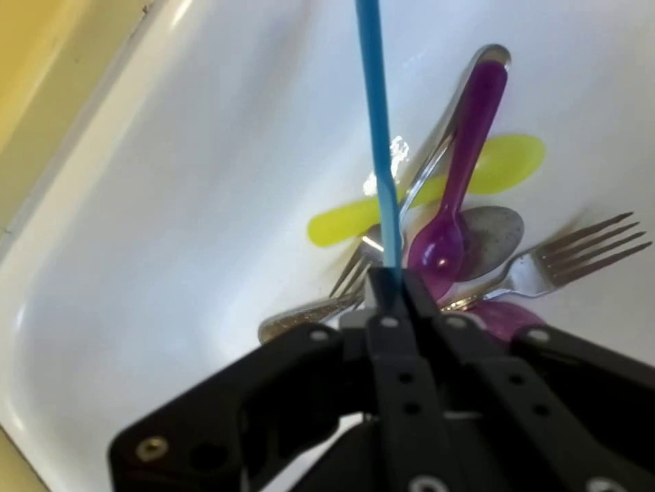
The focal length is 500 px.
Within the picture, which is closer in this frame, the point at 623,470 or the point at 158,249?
the point at 623,470

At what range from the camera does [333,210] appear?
0.352 m

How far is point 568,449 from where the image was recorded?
7.8cm

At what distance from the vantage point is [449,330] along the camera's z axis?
0.126 meters

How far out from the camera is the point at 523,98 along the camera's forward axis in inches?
12.81

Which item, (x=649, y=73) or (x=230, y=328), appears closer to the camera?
(x=649, y=73)

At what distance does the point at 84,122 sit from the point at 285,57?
0.116 metres

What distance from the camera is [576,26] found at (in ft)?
1.043

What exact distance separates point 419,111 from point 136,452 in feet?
0.993

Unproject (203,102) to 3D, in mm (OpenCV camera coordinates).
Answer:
(-65, -76, 261)

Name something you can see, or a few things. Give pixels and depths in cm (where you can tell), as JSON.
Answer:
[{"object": "purple spoon", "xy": [470, 137], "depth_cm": 32.7}, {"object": "yellow-green utensil", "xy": [504, 163], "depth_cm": 32.4}, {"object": "knife", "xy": [374, 103]}]

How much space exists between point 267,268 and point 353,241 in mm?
66

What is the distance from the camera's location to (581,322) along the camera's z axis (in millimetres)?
311

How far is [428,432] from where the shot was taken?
8.3 centimetres

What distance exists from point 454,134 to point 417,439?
283mm

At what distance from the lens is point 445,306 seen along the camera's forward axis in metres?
0.331

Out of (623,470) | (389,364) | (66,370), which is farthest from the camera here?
(66,370)

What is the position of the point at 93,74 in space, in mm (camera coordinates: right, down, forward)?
(-106, -78, 221)
